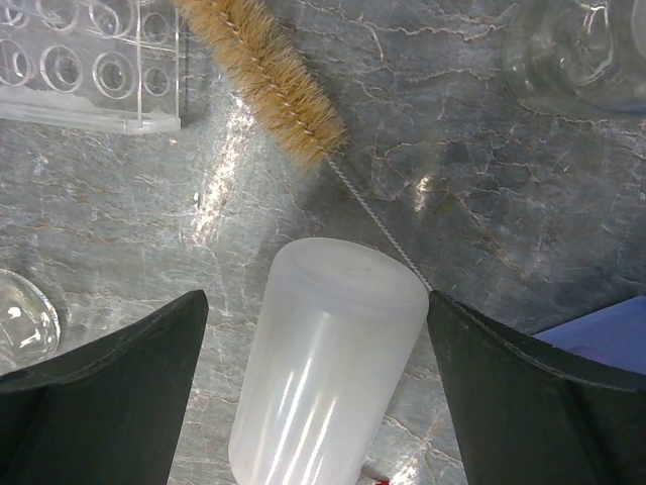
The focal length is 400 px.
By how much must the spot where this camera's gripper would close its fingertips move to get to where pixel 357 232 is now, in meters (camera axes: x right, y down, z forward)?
(0.018, -0.025, 0.021)

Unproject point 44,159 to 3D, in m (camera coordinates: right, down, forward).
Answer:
(-0.126, -0.038, 0.179)

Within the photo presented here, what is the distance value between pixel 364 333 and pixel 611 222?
4.34 inches

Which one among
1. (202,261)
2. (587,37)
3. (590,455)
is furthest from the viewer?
(202,261)

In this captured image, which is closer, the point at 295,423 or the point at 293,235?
the point at 295,423

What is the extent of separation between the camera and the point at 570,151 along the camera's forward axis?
5.84 inches

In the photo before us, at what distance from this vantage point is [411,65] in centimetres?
14.6

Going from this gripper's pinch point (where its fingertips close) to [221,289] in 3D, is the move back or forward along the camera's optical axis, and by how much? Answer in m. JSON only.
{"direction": "forward", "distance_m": 0.039}

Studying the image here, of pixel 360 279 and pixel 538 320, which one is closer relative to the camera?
pixel 360 279

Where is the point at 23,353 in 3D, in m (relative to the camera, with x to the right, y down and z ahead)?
(-0.166, 0.061, 0.218)

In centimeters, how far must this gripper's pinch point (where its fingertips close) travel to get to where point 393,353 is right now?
3.4

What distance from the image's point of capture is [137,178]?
0.175 meters

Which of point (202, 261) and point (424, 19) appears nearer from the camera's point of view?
point (424, 19)

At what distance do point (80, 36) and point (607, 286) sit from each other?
22.0cm

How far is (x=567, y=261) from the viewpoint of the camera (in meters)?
0.162

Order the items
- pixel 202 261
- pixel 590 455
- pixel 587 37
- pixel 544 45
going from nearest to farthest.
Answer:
pixel 590 455 → pixel 587 37 → pixel 544 45 → pixel 202 261

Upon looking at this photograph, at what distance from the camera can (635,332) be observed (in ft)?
0.486

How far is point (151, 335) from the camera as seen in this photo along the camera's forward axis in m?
0.098

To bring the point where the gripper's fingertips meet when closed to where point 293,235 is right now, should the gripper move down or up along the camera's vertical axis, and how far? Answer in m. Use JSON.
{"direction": "up", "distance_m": 0.024}

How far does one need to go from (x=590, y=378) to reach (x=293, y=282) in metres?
0.090

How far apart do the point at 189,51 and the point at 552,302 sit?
183mm

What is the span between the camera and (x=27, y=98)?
0.137 m

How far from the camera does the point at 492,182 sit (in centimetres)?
15.6

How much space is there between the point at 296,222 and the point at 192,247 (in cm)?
5.1

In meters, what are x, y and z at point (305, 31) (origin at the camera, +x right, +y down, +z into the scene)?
(-0.006, -0.079, 0.147)

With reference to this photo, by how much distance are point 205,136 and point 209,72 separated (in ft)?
0.083

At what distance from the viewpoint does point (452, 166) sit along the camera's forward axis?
0.512 feet
